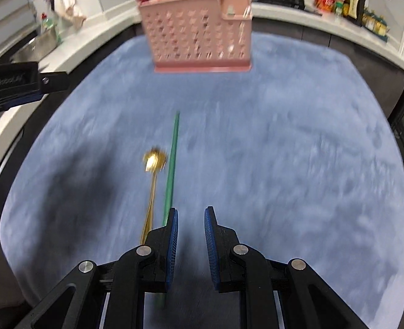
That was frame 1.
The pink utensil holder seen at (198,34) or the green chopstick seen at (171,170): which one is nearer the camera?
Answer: green chopstick
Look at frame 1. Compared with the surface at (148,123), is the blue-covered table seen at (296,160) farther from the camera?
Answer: nope
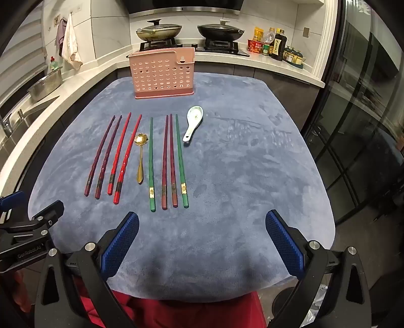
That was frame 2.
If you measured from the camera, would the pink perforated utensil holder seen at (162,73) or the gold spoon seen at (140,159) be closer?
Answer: gold spoon
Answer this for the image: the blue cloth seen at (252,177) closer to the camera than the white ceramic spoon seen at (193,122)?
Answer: yep
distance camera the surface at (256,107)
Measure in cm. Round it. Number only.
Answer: 42
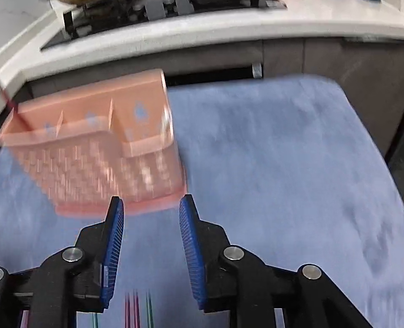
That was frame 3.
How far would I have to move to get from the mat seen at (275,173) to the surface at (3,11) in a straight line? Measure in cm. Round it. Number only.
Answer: 100
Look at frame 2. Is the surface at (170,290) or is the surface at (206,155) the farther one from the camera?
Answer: surface at (206,155)
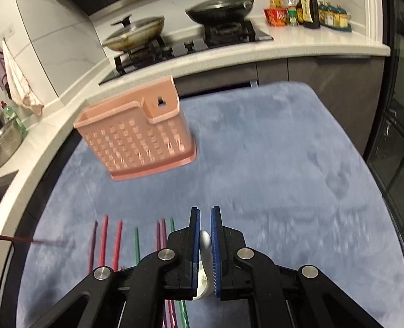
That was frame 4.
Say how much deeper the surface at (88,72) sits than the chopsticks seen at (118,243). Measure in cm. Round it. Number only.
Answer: 63
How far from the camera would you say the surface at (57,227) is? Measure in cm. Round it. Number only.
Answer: 36
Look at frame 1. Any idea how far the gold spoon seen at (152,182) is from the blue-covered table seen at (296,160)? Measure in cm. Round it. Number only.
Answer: 17
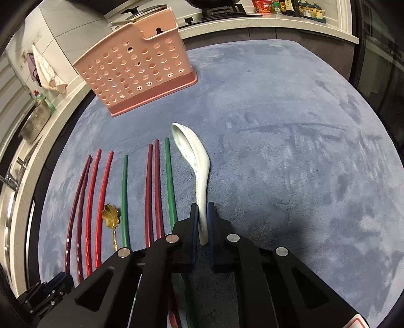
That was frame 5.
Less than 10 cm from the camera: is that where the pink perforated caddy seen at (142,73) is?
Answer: nope
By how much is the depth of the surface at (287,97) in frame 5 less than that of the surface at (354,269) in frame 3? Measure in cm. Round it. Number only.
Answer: 7
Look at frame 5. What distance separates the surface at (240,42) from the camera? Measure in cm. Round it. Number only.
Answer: 31
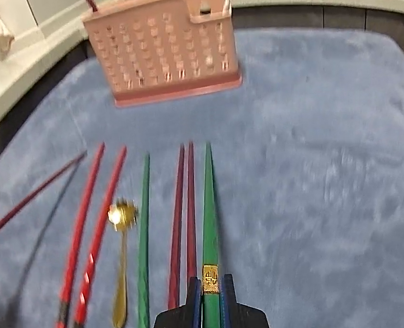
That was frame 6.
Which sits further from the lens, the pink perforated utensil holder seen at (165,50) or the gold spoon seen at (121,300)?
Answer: pink perforated utensil holder
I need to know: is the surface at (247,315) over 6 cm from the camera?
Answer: yep
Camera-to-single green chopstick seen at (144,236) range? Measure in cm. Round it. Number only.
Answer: 25
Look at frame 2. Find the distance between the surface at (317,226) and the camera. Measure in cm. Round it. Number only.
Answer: 21
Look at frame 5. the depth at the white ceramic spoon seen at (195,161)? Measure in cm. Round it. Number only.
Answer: 15
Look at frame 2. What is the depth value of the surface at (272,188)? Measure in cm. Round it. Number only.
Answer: 25
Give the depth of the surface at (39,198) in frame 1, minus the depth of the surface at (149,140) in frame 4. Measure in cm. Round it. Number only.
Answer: -13
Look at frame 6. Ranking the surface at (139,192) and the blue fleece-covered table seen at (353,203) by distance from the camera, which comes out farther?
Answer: surface at (139,192)
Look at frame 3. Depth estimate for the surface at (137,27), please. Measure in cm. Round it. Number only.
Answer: 63
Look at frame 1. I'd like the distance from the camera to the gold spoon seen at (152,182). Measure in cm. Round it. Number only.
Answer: 21
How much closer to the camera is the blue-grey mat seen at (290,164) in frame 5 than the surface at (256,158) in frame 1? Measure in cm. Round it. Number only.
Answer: 8
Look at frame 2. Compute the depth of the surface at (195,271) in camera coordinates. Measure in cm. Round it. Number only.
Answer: 17
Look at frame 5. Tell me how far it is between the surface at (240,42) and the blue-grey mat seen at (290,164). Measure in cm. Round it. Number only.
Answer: 39
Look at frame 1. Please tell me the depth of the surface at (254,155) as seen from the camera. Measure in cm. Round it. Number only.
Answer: 22
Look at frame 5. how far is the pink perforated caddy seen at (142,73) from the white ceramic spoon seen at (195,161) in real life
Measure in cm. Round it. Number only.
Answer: 18
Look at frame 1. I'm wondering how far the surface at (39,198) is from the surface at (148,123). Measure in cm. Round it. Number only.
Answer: 21
